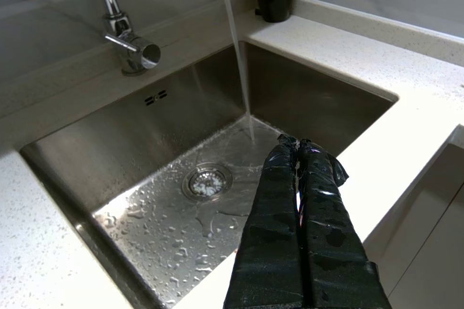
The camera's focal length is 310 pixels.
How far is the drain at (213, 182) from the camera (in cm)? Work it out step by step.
Actual size ≈ 11.1 cm
Edges: (182, 182), (231, 182)
Apparent size = 231 − 182 = 49 px
Depth = focal length × actual size / apparent size = 310 × 11.1 / 49 = 70.2 cm
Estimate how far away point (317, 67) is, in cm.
61.4
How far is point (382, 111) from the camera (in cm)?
56.0
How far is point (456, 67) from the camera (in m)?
0.58
